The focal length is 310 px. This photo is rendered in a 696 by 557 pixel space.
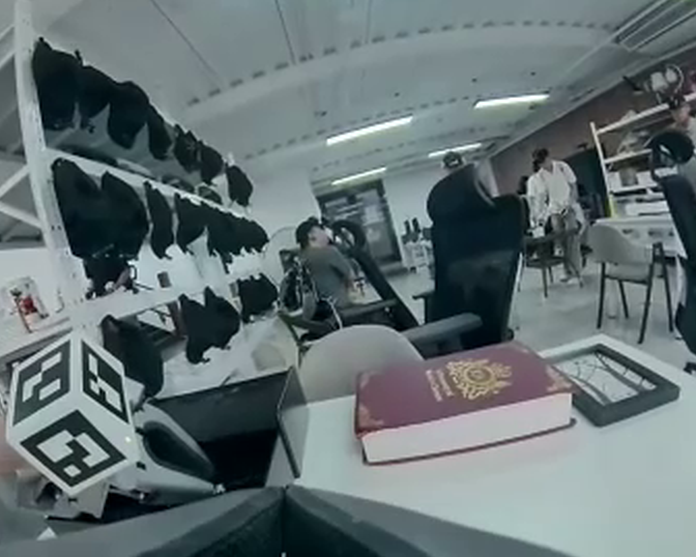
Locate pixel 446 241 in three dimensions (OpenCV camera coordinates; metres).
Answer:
(0.369, -0.143, 1.195)

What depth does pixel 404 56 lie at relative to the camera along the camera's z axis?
302.1 centimetres

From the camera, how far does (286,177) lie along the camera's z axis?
5.075 m

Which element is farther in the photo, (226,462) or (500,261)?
(500,261)

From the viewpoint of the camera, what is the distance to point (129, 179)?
842mm

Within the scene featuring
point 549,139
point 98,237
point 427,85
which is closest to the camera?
point 98,237

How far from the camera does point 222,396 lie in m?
0.376

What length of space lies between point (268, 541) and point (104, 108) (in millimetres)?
1198

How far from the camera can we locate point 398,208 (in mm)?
5322

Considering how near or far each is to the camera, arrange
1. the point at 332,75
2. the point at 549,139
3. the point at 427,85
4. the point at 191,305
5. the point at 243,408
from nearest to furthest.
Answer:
the point at 243,408 < the point at 191,305 < the point at 332,75 < the point at 427,85 < the point at 549,139

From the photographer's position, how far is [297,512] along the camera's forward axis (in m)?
0.080

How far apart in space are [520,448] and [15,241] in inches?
61.78

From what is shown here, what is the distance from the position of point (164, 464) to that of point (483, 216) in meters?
1.035

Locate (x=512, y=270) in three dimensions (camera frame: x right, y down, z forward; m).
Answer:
(0.481, -0.035, 0.900)

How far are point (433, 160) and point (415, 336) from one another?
5181mm

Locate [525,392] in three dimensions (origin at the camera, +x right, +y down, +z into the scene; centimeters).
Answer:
(17.3, 10.1, 27.5)

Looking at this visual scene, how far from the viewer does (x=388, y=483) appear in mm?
251

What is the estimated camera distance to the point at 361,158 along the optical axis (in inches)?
201.03

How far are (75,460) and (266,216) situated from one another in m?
5.042

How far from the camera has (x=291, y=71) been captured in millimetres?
2824

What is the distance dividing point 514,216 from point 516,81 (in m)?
4.714

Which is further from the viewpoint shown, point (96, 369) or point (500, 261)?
point (500, 261)

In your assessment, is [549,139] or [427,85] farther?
[549,139]
